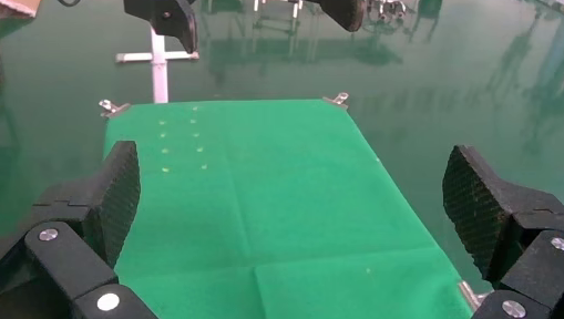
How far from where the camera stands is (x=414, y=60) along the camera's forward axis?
10.495 feet

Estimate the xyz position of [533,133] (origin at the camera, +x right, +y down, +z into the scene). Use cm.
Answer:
(130.7, -13.8, 254.9)

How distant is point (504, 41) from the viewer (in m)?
3.50

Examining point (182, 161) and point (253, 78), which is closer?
point (182, 161)

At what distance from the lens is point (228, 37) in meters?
3.42

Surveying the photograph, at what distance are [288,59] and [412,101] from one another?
33.88 inches

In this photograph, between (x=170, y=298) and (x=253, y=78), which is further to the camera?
(x=253, y=78)

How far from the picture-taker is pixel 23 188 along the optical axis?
5.989 ft

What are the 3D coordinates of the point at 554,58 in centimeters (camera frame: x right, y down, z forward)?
(184.8, -69.1, 329.2)

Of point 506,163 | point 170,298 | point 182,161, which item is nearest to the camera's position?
point 170,298

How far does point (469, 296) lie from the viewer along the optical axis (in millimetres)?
787

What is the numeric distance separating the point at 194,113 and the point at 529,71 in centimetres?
266.7

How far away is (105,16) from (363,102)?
197.0 cm

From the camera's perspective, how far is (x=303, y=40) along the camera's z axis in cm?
339.8

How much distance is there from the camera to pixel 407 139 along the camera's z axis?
2.46 m

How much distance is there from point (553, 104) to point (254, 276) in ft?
8.57

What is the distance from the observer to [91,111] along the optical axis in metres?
2.32

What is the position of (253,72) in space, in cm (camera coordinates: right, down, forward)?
(-18.2, -54.5, 299.1)

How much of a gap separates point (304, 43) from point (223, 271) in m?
2.75

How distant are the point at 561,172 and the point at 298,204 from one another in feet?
6.07

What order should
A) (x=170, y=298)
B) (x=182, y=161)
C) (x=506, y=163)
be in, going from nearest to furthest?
(x=170, y=298)
(x=182, y=161)
(x=506, y=163)

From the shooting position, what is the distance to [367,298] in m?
0.77

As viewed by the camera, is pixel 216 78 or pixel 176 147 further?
pixel 216 78
